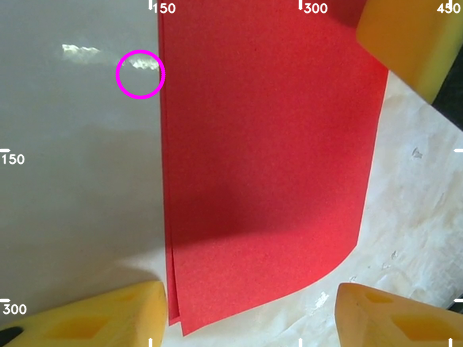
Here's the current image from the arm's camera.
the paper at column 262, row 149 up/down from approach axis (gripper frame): 1.5 inches up
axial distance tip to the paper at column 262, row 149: 0.9 inches
